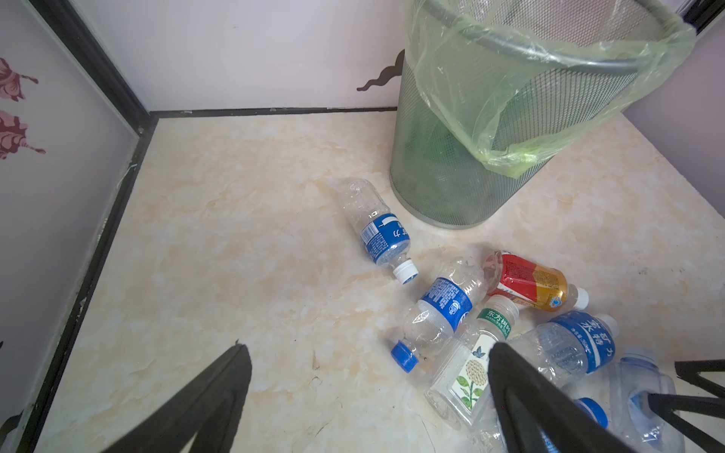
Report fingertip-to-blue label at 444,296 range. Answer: approximately 24.9 cm
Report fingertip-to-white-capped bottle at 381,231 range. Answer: approximately 26.1 cm
